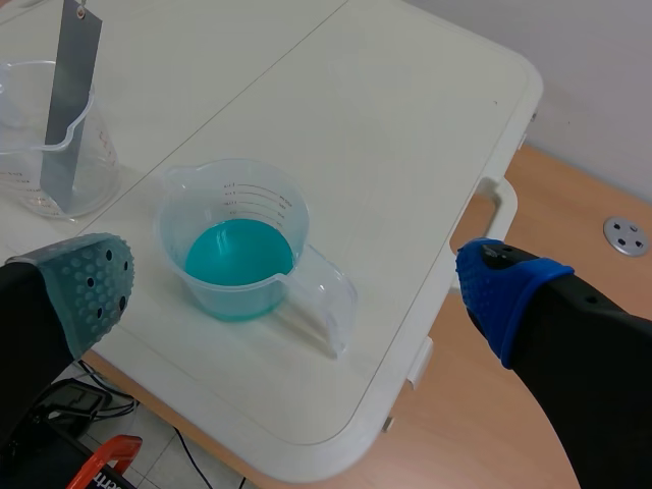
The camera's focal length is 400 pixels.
(1) Work out how far the spot at pixel (14, 152) is from the camera's viewpoint.
Solution: 0.241 m
(2) Estimate the distance from the camera to the spot at pixel (286, 186).
Solution: 0.267 m
(3) The spot at pixel (375, 124) to the spot at pixel (5, 249), how far?
Solution: 0.341 m
